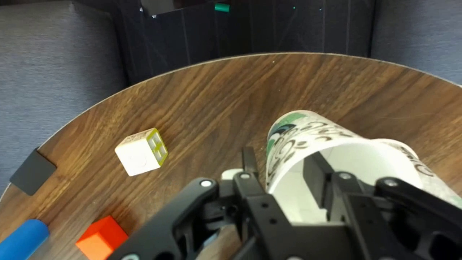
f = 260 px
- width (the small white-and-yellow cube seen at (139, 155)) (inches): 1.6
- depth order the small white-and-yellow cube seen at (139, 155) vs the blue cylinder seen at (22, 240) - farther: blue cylinder
